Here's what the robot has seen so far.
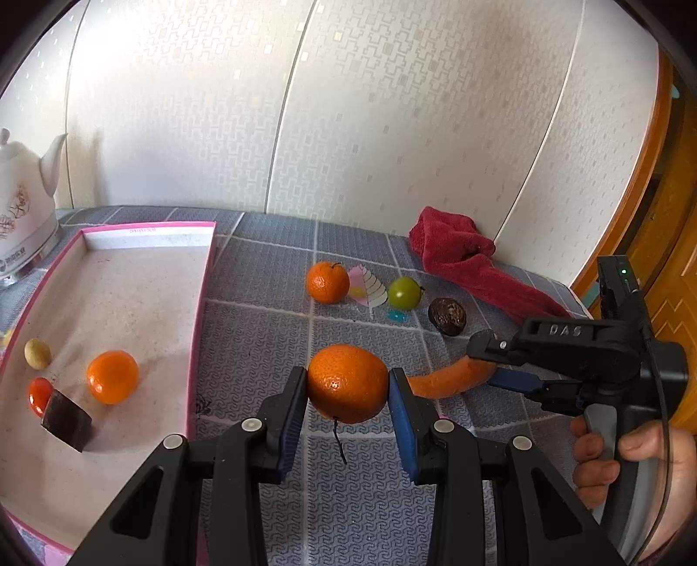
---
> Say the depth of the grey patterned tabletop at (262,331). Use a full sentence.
Along the camera's viewing axis, the grey patterned tabletop at (262,331) is 20.6 cm out.
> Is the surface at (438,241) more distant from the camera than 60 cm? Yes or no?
No.
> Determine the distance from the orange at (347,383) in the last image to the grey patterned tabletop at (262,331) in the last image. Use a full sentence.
Between the orange at (347,383) in the last image and the grey patterned tabletop at (262,331) in the last image, the distance is 12.2 cm.
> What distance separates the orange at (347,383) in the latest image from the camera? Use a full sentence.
The estimated depth of the orange at (347,383) in the latest image from the camera is 10.5 cm.
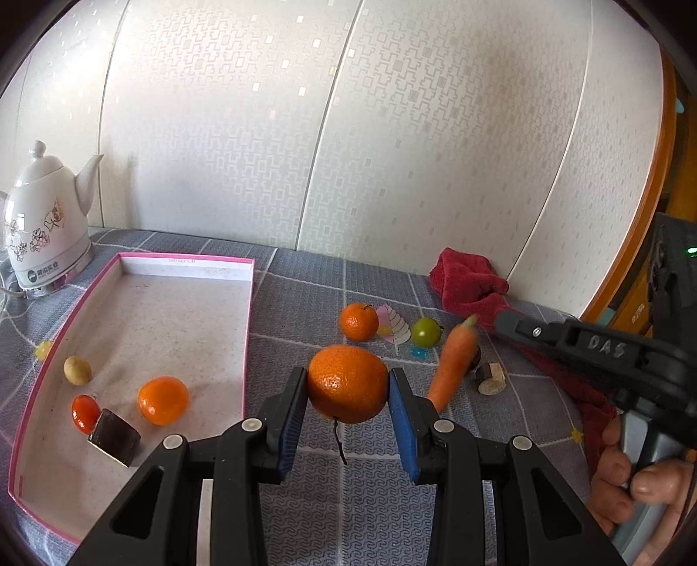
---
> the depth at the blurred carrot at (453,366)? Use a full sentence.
From the viewpoint of this photo, the blurred carrot at (453,366) is 22.4 cm away.
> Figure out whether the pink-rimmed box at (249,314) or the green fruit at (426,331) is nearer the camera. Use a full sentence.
Between the pink-rimmed box at (249,314) and the green fruit at (426,331), the nearer to the camera turns out to be the pink-rimmed box.
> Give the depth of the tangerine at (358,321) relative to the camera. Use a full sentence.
From the lens, the tangerine at (358,321) is about 25.6 cm away.
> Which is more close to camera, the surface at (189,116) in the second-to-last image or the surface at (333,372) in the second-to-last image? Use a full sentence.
The nearer to the camera, of the surface at (189,116) in the second-to-last image and the surface at (333,372) in the second-to-last image, is the surface at (333,372) in the second-to-last image.
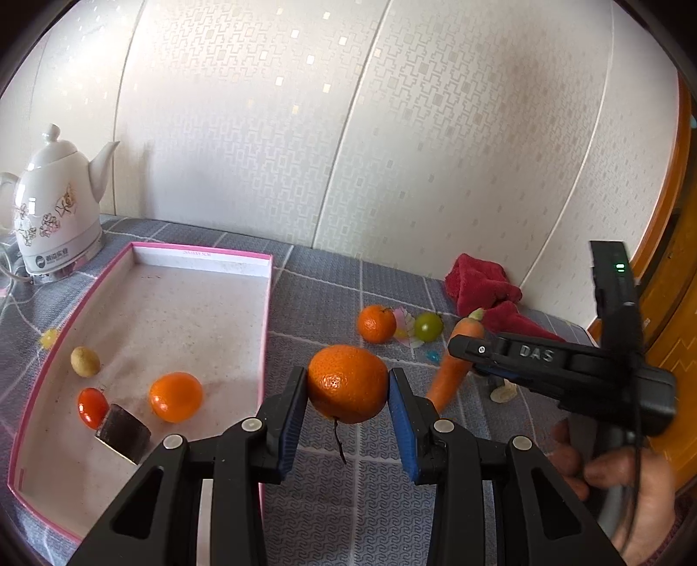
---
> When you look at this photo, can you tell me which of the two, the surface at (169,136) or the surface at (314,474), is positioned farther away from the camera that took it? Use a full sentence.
Of the two, the surface at (169,136) and the surface at (314,474), the farther is the surface at (169,136).
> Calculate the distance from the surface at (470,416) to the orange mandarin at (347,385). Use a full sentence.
The surface at (470,416) and the orange mandarin at (347,385) sit about 18.6 cm from each other.
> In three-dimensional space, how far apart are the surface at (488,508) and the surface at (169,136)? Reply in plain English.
Straight-line distance, the surface at (488,508) to the surface at (169,136): 57.8 cm.
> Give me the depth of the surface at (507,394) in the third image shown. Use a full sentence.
The surface at (507,394) in the third image shown lies at roughly 23.2 cm from the camera.
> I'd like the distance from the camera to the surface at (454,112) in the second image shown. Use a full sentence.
The surface at (454,112) in the second image shown lies at roughly 27.8 cm from the camera.
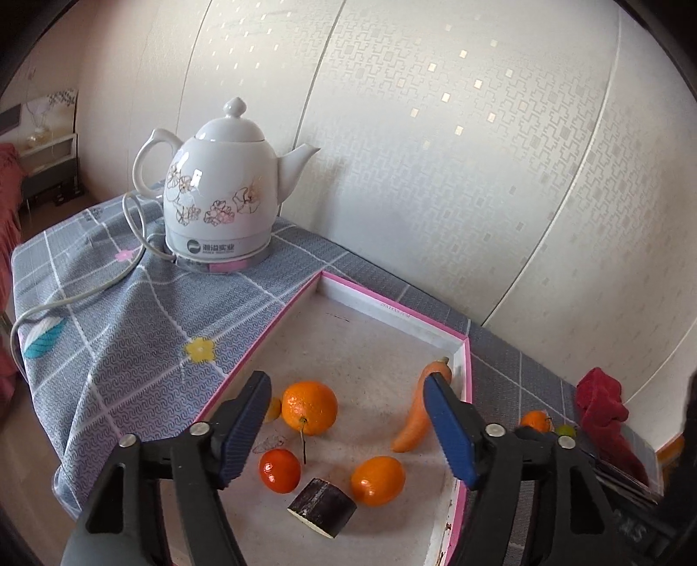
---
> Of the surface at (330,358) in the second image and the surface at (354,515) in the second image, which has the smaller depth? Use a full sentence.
Of the two, the surface at (330,358) in the second image and the surface at (354,515) in the second image, the one nearest the camera is the surface at (330,358) in the second image.
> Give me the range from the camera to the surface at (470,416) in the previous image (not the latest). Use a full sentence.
Relative to the camera, the surface at (470,416) in the previous image (not the latest) sits at a depth of 22.5 cm.
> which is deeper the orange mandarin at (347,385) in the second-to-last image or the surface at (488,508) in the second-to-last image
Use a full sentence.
Between the orange mandarin at (347,385) in the second-to-last image and the surface at (488,508) in the second-to-last image, the one lying at greater depth is the surface at (488,508) in the second-to-last image.
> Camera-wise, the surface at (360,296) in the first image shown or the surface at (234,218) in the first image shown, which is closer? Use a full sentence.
Measured from the camera, the closer of the surface at (360,296) in the first image shown and the surface at (234,218) in the first image shown is the surface at (360,296) in the first image shown.
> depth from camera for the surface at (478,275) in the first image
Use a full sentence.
Along the camera's viewing axis, the surface at (478,275) in the first image is 30.3 cm out.
